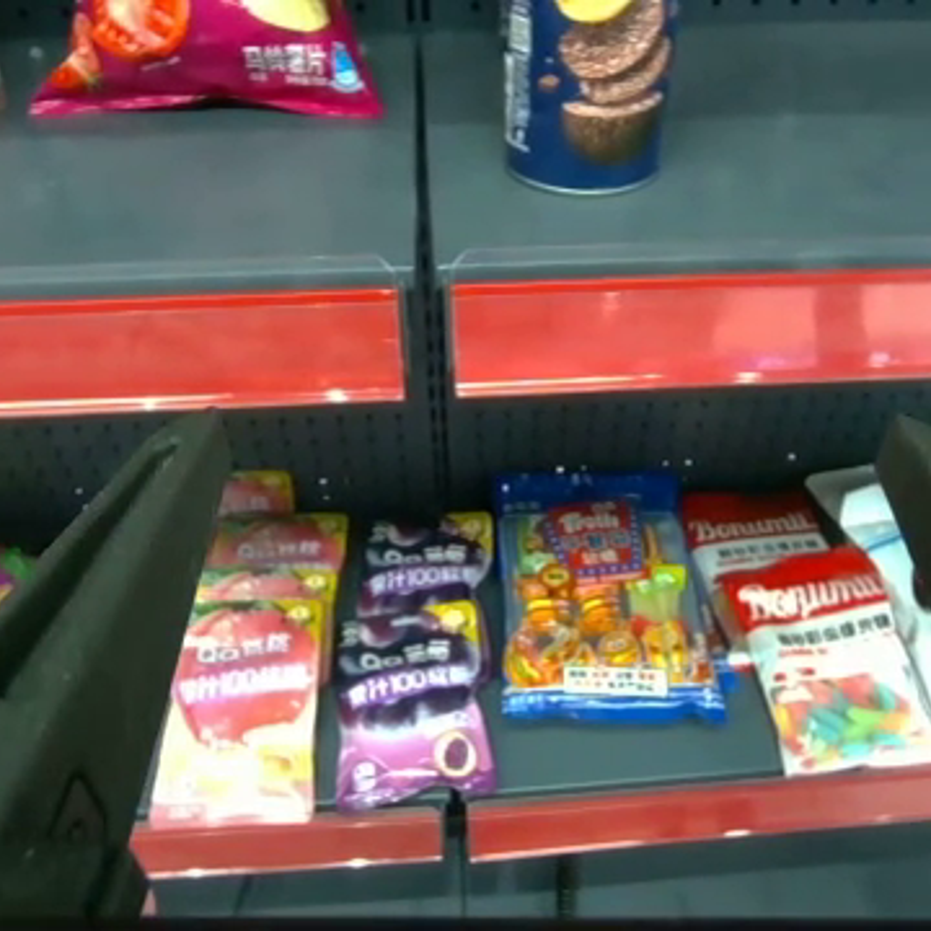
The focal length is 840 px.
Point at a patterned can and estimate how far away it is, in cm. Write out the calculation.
Pixel: (590, 47)
Edge pixels: (508, 96), (665, 96)
Size in the image = 665 - 508 = 157 px
True size: about 6.3 cm
Depth = focal length * true size / size in the image = 840 * 6.3 / 157 = 33.7 cm
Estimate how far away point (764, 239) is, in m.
0.314
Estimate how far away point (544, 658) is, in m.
0.624
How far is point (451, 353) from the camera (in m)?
0.302
